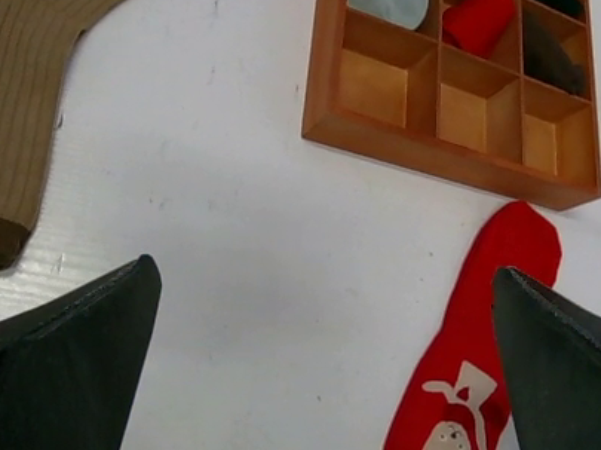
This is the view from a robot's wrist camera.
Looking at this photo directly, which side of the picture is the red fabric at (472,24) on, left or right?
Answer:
right
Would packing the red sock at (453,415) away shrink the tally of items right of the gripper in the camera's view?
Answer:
yes
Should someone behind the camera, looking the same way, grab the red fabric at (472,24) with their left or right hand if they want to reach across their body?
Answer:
left
